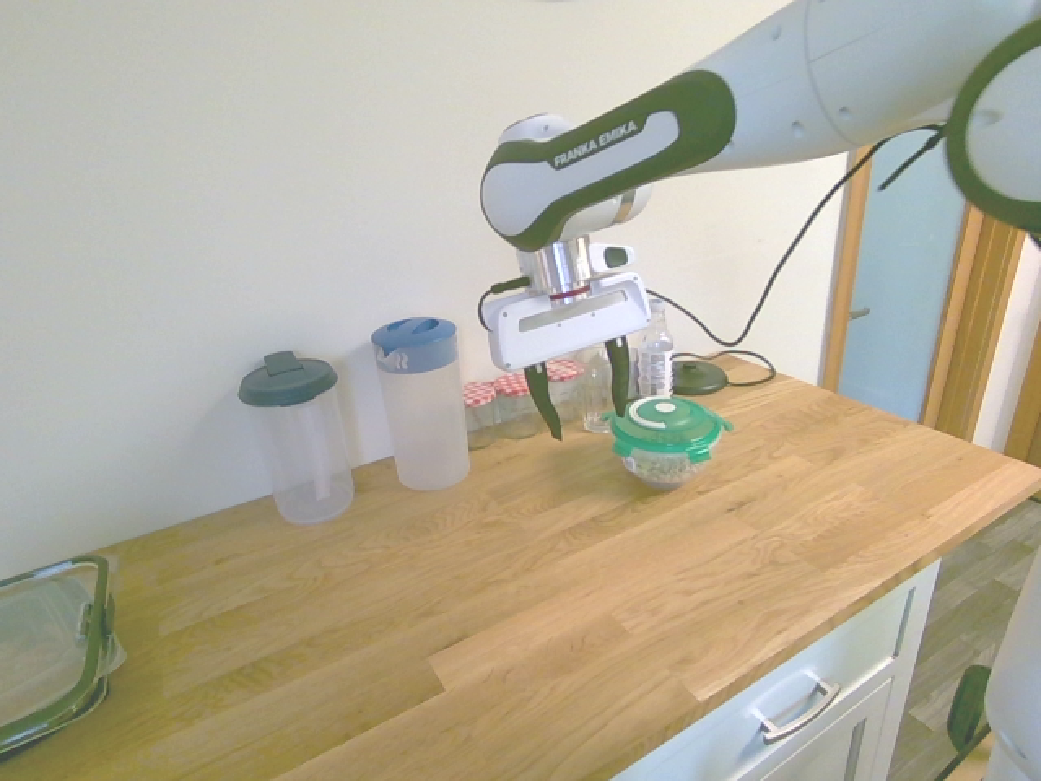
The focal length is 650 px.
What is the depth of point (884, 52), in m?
0.384
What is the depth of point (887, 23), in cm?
37.9
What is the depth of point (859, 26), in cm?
38.9
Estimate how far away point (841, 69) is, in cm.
40.2
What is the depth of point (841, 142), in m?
0.443
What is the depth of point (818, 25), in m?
0.408
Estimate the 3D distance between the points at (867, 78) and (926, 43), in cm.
3.3
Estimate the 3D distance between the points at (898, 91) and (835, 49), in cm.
4.6
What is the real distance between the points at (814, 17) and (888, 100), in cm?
7.2
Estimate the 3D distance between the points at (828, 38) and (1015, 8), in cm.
9.4
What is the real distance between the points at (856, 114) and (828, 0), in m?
0.072
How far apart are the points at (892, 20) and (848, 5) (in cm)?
3.1
